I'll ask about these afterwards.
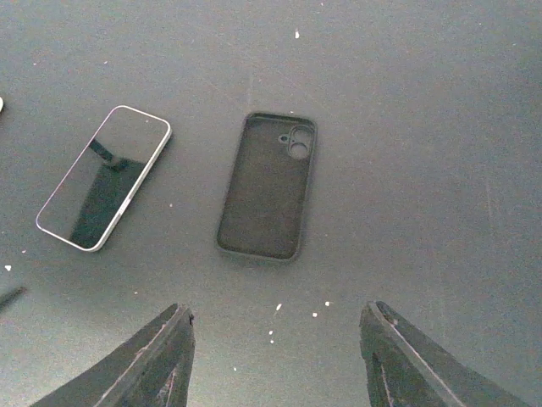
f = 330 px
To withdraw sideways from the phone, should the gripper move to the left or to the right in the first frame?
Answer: right
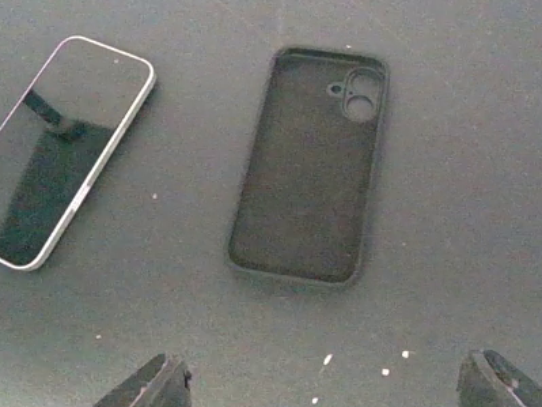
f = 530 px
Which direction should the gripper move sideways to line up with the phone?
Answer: left
